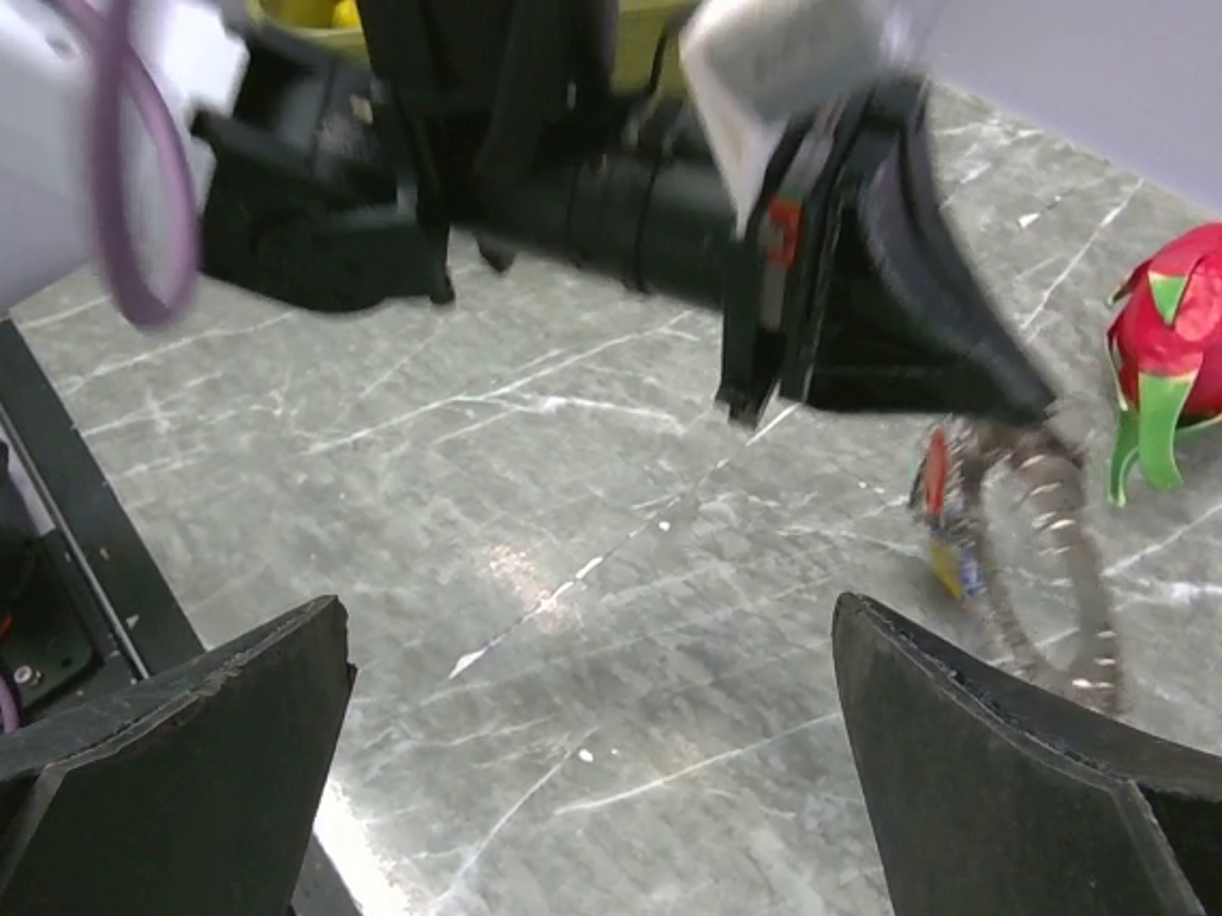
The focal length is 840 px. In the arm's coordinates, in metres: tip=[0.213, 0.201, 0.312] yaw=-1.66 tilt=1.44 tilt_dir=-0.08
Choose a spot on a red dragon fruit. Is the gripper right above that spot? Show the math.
Red dragon fruit: at (1197, 332)
Where the gripper would land: (682, 880)
Error right in the picture: about 0.289 m
Error up in the picture: about 0.255 m
Picture right, in the arm's axes = (cos(yaw), sin(yaw)) = (cos(-1.66), sin(-1.66)) = (-0.089, -0.996)
Picture up, in the arm's axes = (-sin(yaw), cos(yaw)) = (0.996, -0.089)
Move = error right * picture right + error up * picture up = 0.289 * (-0.089, -0.996) + 0.255 * (0.996, -0.089) = (0.228, -0.311) m
Target = tip + move = (0.213, 0.201) + (0.228, -0.311) = (0.441, -0.110) m
Length of the move = sqrt(0.228^2 + (-0.311)^2) = 0.386 m
Lined up (within 0.02 m)? 0.386 >= 0.02, so no
